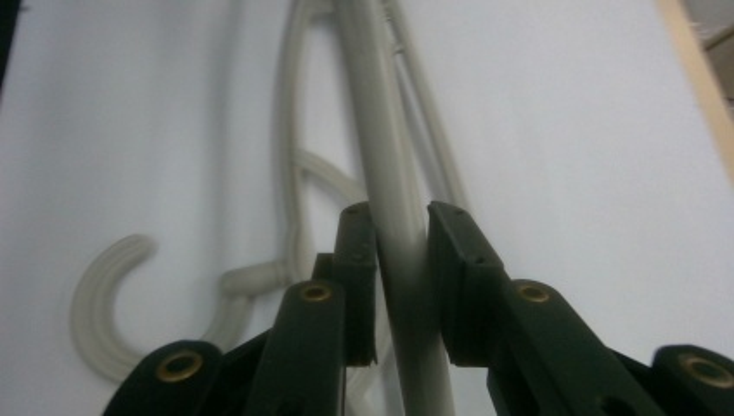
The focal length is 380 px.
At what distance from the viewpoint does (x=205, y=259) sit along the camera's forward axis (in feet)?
0.563

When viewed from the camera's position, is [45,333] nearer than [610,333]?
Yes

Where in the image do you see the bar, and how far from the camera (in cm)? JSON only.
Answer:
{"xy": [373, 104], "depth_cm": 9.4}

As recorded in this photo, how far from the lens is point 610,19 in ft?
1.116

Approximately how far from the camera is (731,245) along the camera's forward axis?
29.3 centimetres

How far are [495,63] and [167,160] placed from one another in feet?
0.748

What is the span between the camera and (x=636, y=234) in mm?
264

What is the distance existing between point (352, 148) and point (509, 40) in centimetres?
16.7

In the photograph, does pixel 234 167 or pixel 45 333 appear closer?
pixel 45 333

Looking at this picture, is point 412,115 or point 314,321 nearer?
point 314,321

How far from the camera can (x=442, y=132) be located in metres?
0.236

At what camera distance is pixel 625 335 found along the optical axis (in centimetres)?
23.3

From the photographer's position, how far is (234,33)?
0.213 meters

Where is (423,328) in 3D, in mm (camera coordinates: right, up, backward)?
(14, -29, -91)

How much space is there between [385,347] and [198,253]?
99 mm

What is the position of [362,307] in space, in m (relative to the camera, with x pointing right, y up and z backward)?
(-0.001, -0.020, -0.077)

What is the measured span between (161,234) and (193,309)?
37 mm

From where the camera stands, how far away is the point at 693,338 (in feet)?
0.819
